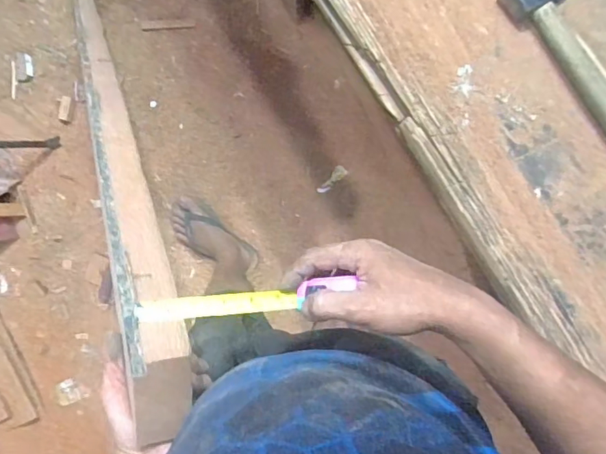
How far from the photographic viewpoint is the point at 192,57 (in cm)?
142.5

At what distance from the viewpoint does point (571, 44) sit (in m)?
0.749

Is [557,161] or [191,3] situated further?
[191,3]

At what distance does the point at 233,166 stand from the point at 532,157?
83.9 centimetres

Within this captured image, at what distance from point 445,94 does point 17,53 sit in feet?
4.021

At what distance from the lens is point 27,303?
137.1 cm

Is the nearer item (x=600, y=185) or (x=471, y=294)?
(x=471, y=294)

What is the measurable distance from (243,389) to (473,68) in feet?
1.913

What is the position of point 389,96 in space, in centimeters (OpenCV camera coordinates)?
(12.7, -19.0, 77.6)

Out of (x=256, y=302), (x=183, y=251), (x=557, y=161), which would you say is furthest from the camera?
(x=183, y=251)

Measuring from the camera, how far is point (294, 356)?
44.4 centimetres

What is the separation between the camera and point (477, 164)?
2.450 ft

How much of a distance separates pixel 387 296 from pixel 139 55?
1257 millimetres

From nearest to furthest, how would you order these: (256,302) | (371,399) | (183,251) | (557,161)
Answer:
(371,399) → (256,302) → (557,161) → (183,251)

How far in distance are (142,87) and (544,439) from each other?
132.3 centimetres

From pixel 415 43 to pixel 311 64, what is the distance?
65.8 cm

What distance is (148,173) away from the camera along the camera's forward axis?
1.400 meters

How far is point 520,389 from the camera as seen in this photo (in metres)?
0.376

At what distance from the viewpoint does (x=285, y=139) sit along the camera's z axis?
1.411m

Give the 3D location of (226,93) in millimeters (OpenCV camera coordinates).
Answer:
(-211, -363, 1421)

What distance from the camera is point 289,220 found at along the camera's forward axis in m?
1.405

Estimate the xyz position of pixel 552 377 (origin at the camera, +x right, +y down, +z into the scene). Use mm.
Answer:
(176, 107, 363)

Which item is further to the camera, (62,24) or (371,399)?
(62,24)
